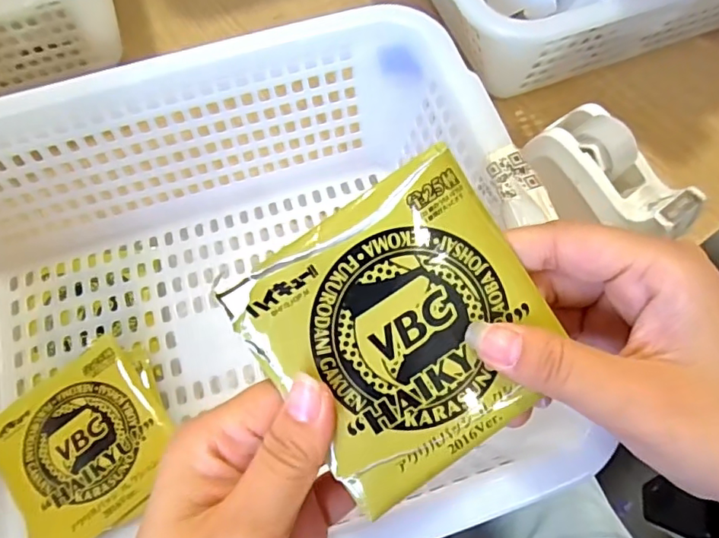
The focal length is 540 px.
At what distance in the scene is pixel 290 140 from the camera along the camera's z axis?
35.5 cm

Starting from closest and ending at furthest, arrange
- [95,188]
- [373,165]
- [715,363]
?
1. [715,363]
2. [95,188]
3. [373,165]

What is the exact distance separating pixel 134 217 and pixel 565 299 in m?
0.285

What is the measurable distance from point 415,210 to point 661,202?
23.2cm

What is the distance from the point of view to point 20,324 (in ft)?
1.132

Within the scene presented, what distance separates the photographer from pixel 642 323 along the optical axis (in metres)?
0.166

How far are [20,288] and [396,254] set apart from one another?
0.977 feet

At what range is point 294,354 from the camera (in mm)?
168

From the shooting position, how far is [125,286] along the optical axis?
35.2 cm

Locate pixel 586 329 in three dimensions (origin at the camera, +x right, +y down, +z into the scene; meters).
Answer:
(0.083, 0.022, 0.198)

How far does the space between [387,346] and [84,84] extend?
22.9cm

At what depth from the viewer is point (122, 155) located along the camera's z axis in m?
0.329

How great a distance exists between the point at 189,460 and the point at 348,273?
0.073m

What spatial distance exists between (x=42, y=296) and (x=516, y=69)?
354mm

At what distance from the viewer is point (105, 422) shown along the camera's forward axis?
0.304 meters

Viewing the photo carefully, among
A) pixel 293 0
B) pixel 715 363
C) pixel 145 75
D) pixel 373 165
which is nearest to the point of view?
pixel 715 363

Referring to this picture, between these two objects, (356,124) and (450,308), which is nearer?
(450,308)

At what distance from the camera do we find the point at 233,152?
0.349 metres

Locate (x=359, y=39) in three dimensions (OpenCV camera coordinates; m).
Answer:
(0.000, -0.131, 0.309)

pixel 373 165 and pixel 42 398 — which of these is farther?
pixel 373 165

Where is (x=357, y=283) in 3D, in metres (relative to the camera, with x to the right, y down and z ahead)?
(-0.001, 0.005, 0.167)

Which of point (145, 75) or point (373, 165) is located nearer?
point (145, 75)

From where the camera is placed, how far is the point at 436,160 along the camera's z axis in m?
0.170
